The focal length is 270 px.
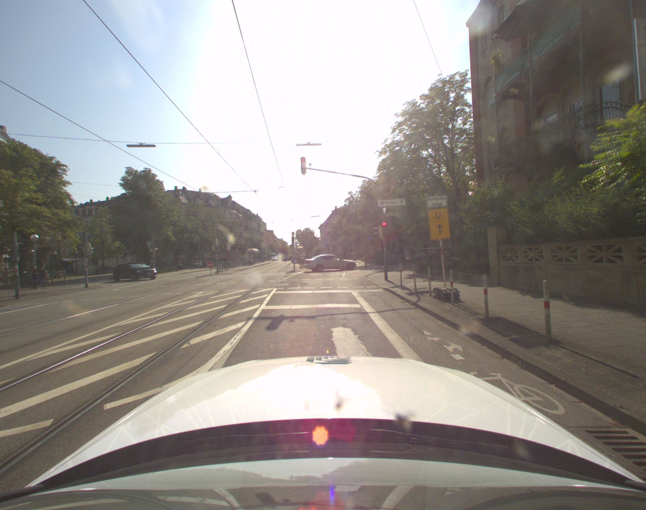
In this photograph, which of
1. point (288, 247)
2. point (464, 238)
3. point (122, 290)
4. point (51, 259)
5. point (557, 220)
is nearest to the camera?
point (557, 220)

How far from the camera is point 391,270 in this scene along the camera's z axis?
2202 cm

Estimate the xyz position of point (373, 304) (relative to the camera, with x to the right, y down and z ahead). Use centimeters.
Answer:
(154, 149, 844)

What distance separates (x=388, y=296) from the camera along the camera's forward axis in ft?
31.3

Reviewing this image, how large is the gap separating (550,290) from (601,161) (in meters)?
3.41

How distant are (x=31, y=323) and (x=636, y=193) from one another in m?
15.3

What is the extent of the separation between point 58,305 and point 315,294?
1110cm

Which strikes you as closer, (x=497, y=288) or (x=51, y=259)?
(x=497, y=288)

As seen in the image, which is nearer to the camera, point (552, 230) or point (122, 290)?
point (552, 230)

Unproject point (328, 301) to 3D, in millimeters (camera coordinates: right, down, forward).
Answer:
(174, 1476, 8939)

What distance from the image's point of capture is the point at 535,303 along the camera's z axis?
6450mm

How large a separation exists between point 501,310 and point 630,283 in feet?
8.01

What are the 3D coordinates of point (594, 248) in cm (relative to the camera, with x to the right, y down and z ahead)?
(677, -17, 678)

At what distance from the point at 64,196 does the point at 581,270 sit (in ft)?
143

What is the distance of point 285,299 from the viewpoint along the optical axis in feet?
30.9

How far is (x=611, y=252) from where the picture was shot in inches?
251

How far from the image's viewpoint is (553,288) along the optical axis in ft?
23.9

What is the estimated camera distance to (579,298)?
6509 mm

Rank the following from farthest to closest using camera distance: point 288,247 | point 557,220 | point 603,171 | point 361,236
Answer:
1. point 361,236
2. point 288,247
3. point 557,220
4. point 603,171

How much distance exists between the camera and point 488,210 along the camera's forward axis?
34.4 feet

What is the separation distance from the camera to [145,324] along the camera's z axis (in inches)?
256

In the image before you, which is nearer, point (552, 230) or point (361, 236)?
point (552, 230)

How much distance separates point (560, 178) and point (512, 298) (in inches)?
222
